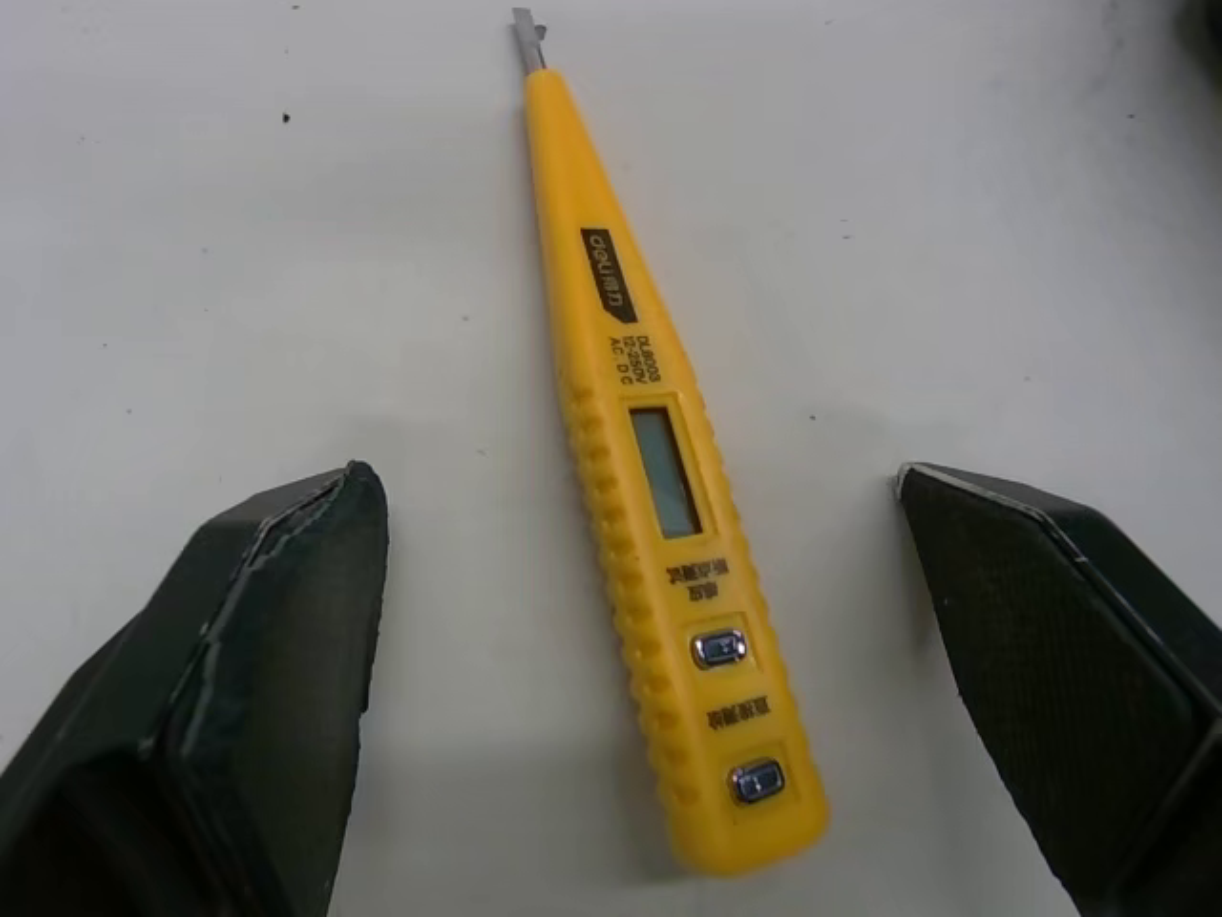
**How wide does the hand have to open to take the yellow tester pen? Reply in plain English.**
Around 1.7 centimetres, I'd say.

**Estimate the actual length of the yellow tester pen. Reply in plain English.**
Somewhere around 10.4 centimetres.

